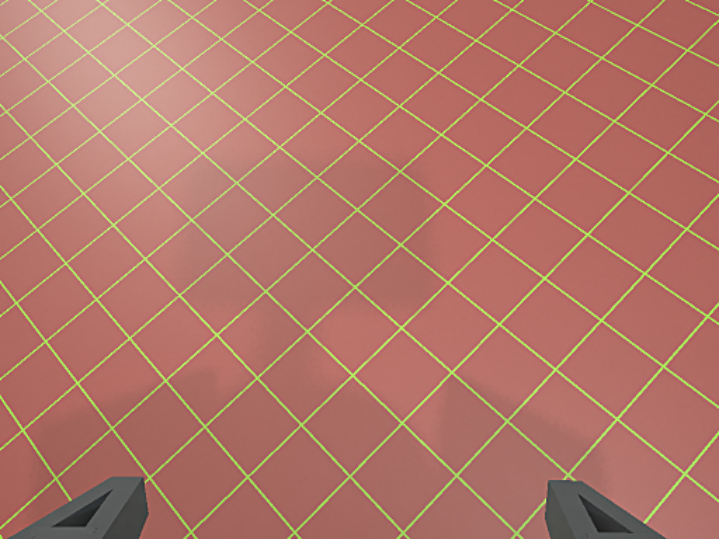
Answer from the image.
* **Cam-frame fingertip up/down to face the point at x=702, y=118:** up
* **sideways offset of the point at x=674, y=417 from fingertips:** 86 millimeters to the right
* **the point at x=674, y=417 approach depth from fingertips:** 76 millimeters
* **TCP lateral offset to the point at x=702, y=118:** 114 millimeters to the right
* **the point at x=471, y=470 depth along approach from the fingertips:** 71 millimeters
